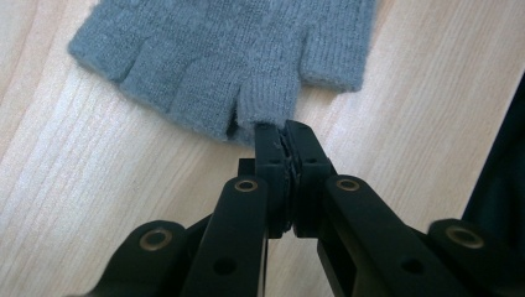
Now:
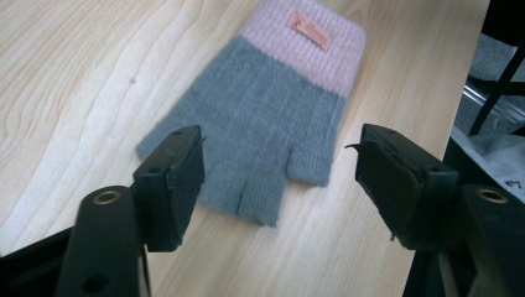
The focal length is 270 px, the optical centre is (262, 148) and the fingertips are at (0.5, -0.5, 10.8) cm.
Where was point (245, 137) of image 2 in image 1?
[232, 18]
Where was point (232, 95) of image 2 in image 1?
out of view
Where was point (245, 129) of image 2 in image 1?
[231, 4]
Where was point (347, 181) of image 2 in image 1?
[385, 86]
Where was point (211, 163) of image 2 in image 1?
[182, 64]
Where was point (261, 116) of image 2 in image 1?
out of view
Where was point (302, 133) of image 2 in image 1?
[322, 8]
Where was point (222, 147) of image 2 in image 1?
[196, 37]
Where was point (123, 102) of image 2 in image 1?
out of view
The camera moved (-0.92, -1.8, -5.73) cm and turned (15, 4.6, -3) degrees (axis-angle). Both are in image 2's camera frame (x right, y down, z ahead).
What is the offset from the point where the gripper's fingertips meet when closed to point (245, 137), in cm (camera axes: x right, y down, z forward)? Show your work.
In image 1: (232, 18)
Lens distortion: small
Without the rotation = (232, 18) rotated by (-15, -4.6, 3) degrees = (218, 94)
Parallax in y = 94 - 137 = -43 px
Pixels from centre = 94 - 148 = -54 px
Depth = (focal length × move down - pixels from centre × move ahead) / parallax = (270 × (-1.8) - (-54) × (-5.73)) / (-43) = (-486 - 309.42) / (-43) = -795.42 / (-43) = 18.5 cm
Right of the camera = (x - centre x) × depth / focal length = (245 - 262) × 18.5 / 270 = -1.2 cm
Down from the camera = (y - centre y) × depth / focal length = (137 - 148) × 18.5 / 270 = -0.8 cm
From the fingertips = (right, down, depth) - fingertips = (-1.2, -0.8, 18.5) - (0.5, -0.5, 10.8) = (-1.7, -0.3, 7.7) cm
If I closed now, would that point be between the fingertips? no
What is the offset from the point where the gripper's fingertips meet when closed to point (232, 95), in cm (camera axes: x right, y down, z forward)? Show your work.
In image 1: out of view, so can't triangulate
Estimated depth ≈ 18.7 cm
Right of the camera = (x - centre x) × depth / focal length = (232 - 262) × 18.7 / 270 = -2.1 cm
Down from the camera = (y - centre y) × depth / focal length = (95 - 148) × 18.7 / 270 = -3.7 cm
From the fingertips = (right, down, depth) - fingertips = (-2.1, -3.7, 18.7) - (0.5, -0.5, 10.8) = (-2.6, -3.2, 7.9) cm
If I closed now, would that point be between the fingertips? no
